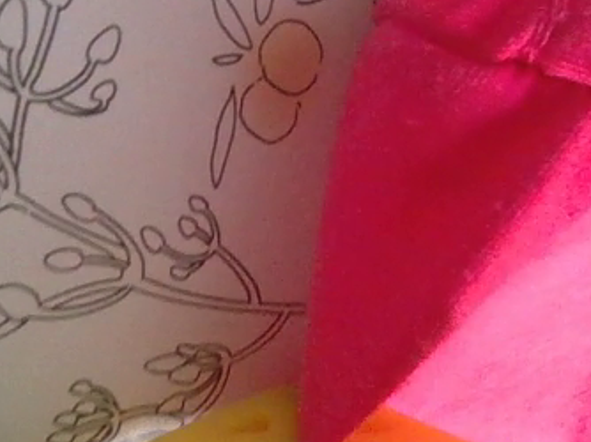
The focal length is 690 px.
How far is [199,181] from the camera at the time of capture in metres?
0.092

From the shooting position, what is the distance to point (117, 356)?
0.093 meters

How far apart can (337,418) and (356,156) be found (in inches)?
1.31

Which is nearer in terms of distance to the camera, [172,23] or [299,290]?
[172,23]

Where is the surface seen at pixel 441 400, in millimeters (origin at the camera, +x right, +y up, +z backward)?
(26, -32, -125)

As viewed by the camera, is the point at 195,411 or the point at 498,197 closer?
the point at 498,197

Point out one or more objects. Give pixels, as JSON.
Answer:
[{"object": "red cloth", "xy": [551, 188]}]

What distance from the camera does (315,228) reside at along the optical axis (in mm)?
105

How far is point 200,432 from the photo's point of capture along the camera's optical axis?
3.17 inches

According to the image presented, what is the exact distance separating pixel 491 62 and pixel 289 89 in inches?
1.09

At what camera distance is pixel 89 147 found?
83 millimetres

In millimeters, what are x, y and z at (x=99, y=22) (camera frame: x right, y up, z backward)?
(-23, 23, -79)

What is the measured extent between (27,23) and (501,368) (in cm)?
10.2

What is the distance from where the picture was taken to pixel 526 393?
0.450ft

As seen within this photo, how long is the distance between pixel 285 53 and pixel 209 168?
0.063ft

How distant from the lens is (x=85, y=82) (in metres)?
0.080

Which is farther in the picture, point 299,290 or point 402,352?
point 299,290

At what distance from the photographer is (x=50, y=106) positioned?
0.259ft
